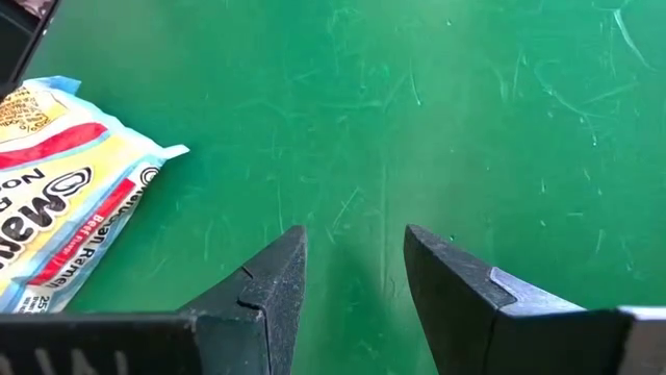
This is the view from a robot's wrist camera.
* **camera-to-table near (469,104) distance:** 13.1cm
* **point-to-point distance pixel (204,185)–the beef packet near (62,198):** 6.0cm
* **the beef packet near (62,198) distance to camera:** 14.8cm
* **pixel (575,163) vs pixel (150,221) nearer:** pixel (575,163)
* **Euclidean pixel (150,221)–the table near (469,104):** 15.8cm
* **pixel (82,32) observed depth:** 25.5cm
